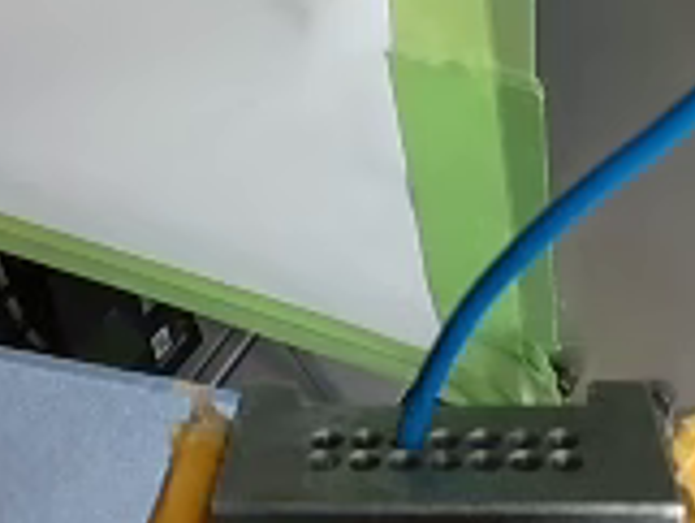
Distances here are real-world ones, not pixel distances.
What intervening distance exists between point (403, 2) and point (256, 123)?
0.081 m

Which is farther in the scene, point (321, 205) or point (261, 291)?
point (261, 291)

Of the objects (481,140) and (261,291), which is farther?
(261,291)

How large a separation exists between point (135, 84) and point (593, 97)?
0.162 m

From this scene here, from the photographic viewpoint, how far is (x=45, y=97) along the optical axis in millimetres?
450

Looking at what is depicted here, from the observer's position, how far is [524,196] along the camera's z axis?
0.349 m

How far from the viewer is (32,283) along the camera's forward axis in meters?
0.943

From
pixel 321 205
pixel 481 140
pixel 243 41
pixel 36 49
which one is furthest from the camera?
pixel 36 49

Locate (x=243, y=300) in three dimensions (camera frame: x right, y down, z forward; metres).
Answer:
(-0.037, 0.014, 0.473)

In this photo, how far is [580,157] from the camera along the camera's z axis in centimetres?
32.8

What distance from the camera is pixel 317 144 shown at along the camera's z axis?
380 mm

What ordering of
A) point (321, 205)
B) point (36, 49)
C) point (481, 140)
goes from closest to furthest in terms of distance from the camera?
point (481, 140)
point (321, 205)
point (36, 49)

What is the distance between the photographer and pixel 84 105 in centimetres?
43.8

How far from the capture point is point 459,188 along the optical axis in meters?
0.359

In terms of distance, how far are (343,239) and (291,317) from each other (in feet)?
0.215

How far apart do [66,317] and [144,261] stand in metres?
0.492

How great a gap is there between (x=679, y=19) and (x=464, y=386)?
180 millimetres

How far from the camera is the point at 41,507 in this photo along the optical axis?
1.791 ft

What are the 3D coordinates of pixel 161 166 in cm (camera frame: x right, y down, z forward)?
(-6.1, -3.1, 43.5)

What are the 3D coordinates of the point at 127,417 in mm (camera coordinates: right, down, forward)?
(-81, 58, 485)

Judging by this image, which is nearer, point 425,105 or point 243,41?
point 425,105

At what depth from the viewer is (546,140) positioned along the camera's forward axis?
1.085 feet

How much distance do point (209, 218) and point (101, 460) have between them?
0.124 meters
